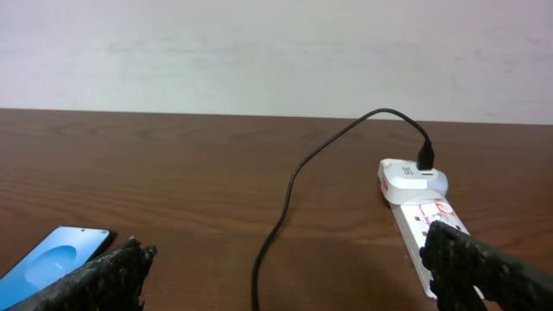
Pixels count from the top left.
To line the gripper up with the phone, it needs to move 0.222 m left.
